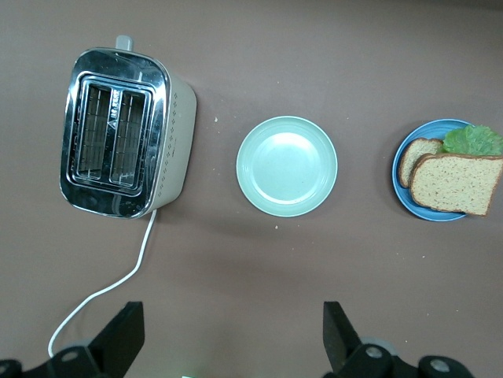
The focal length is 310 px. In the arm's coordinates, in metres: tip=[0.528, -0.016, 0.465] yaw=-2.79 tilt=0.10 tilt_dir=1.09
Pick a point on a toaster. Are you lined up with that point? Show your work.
Toaster: pixel (130, 113)
Where the gripper would land: (265, 187)
Error right in the image: about -0.209 m
Error up in the image: about 0.139 m
Image right, in the arm's axes = (cos(yaw), sin(yaw)) = (cos(-2.79), sin(-2.79)) = (-0.939, -0.344)
Image up, in the arm's axes = (-sin(yaw), cos(yaw)) = (0.344, -0.939)
Move = error right * image right + error up * image up = -0.209 * (-0.939, -0.344) + 0.139 * (0.344, -0.939) = (0.244, -0.059) m
New position = tip + move = (0.528, -0.016) + (0.244, -0.059) = (0.772, -0.075) m
Distance to move = sqrt(0.244^2 + (-0.059)^2) = 0.251 m
Lined up (within 0.02 m)? 0.251 >= 0.02, so no
